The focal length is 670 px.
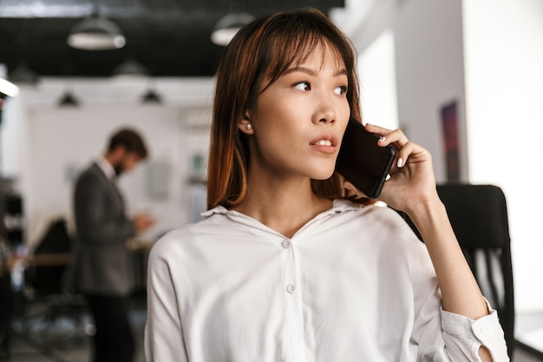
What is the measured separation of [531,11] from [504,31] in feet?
0.65

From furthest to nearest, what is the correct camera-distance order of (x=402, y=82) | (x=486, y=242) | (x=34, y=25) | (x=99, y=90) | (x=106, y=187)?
(x=99, y=90), (x=34, y=25), (x=402, y=82), (x=106, y=187), (x=486, y=242)

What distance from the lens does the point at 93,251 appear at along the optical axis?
4.08 metres

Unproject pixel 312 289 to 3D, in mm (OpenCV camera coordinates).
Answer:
(84, 222, 1369)

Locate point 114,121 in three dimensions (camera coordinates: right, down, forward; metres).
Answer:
(-2.84, -1.09, 12.15)

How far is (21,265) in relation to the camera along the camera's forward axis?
7.21 m

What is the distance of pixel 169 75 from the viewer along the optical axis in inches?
460

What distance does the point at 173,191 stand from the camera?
1210 centimetres

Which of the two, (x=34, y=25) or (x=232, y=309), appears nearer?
(x=232, y=309)

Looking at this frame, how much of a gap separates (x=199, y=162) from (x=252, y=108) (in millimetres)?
10848

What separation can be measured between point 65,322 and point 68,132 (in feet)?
15.6

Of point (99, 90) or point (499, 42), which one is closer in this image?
point (499, 42)

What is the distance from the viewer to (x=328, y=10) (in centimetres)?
783

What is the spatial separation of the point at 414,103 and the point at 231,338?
4.86 m

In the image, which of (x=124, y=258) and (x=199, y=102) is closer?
(x=124, y=258)

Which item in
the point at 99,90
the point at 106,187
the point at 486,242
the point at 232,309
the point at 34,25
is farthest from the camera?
the point at 99,90

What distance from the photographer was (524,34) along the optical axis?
160 inches

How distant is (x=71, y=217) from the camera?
11133 mm

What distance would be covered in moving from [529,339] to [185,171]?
987 cm

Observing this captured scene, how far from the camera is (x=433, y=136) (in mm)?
5340

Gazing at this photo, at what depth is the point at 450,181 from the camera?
4.77m

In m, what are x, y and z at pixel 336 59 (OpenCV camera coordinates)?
(0.14, -0.25, 1.39)

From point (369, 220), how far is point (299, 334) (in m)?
0.29
